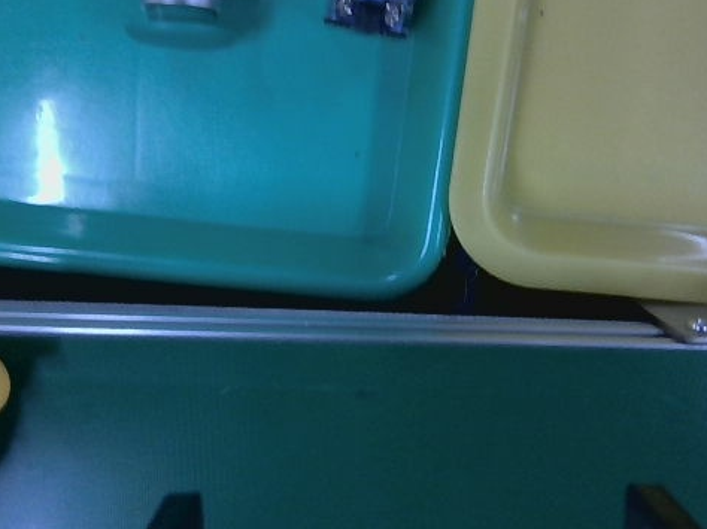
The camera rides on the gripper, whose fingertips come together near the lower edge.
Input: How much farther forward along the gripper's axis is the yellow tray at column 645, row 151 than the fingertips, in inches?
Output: 5.2 inches
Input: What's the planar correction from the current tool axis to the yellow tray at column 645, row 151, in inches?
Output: 4.1 inches right / 3.4 inches up
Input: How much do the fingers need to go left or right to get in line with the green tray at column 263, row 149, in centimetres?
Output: 5.1 centimetres left
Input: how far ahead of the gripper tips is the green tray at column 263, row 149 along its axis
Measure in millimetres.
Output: 130 millimetres
